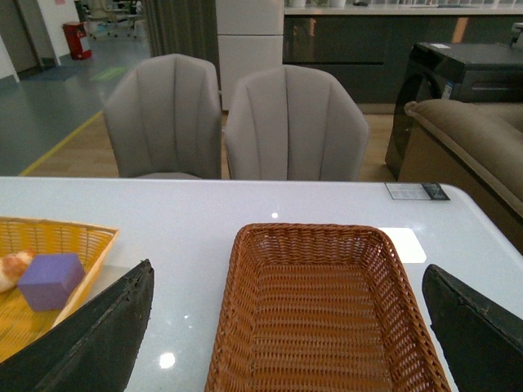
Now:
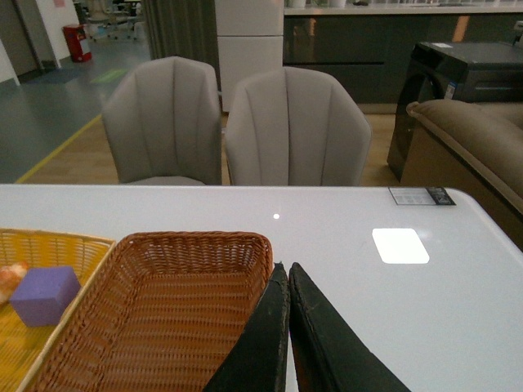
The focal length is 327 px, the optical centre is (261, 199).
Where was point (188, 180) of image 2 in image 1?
[188, 176]
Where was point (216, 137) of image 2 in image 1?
[216, 135]
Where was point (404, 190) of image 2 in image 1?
[400, 186]
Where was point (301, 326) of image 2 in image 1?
on the gripper
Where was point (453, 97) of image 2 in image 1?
[450, 97]
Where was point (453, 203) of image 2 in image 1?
[448, 198]
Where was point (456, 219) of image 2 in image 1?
[450, 214]
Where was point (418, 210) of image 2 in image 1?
[414, 205]
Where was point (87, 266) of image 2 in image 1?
[90, 254]
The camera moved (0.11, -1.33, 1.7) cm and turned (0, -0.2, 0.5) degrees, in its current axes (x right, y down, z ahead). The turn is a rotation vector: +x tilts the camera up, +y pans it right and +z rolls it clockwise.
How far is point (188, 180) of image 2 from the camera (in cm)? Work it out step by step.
In image 1: (188, 176)
Lens distortion: small
Without the rotation = (188, 176) rotated by (0, 0.2, -0.5) degrees = (189, 177)
Parallax in y = 177 - 180 = -3 px, too small to triangulate
Depth ≈ 135.4 cm
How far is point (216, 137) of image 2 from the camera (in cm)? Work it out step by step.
In image 1: (216, 135)
Lens distortion: small
Without the rotation = (216, 135) rotated by (0, 0.2, -0.5) degrees = (217, 135)
Parallax in y = 135 - 137 = -2 px, too small to triangulate
Depth ≈ 117.0 cm
